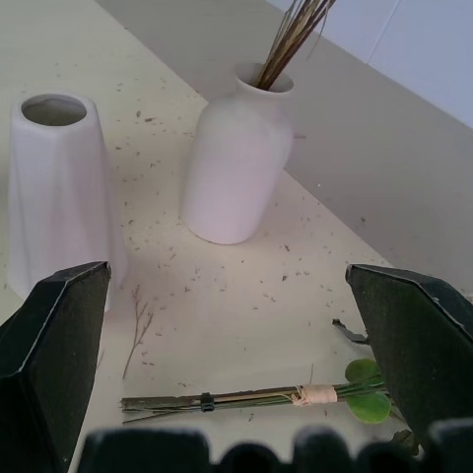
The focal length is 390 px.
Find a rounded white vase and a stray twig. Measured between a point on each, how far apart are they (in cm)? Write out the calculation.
Rounded white vase: at (243, 140), depth ≈ 27.0 cm
Stray twig: at (140, 312), depth ≈ 28.3 cm
Difference in the image plane ≈ 14.2 cm
Depth difference = 28.3 - 27.0 = 1.3 cm
Straight-line distance = sqrt(difference in the image plane^2 + depth difference^2) = sqrt(14.2^2 + 1.3^2) = 14.3 cm
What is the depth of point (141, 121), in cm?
44.7
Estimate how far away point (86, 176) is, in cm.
19.2
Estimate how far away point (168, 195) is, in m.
0.373
